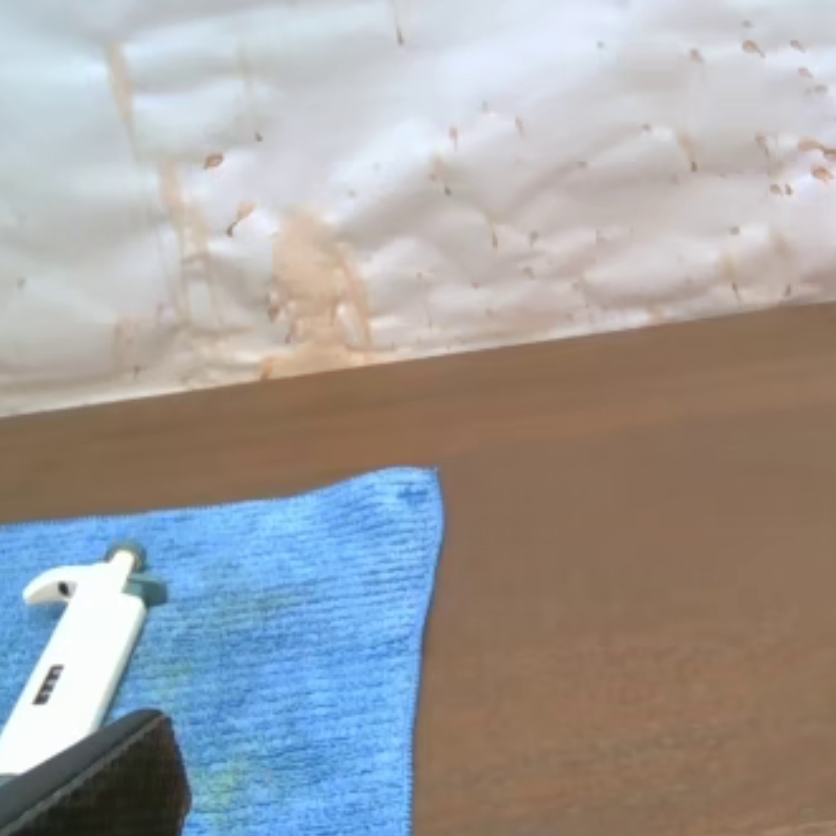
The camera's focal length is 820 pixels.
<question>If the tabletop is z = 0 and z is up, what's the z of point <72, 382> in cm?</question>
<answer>1.7 cm</answer>
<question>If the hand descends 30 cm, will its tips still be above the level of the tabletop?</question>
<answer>no</answer>
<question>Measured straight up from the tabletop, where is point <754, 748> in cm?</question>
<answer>0.0 cm</answer>
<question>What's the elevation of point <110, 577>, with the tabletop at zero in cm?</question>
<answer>2.2 cm</answer>
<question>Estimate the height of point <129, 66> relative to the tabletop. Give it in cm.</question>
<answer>21.6 cm</answer>
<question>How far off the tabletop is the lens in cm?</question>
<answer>25.1 cm</answer>
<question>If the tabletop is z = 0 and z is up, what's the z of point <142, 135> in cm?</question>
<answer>17.6 cm</answer>
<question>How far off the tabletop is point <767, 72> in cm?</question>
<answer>16.2 cm</answer>
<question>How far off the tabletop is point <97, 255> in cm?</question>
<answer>10.5 cm</answer>
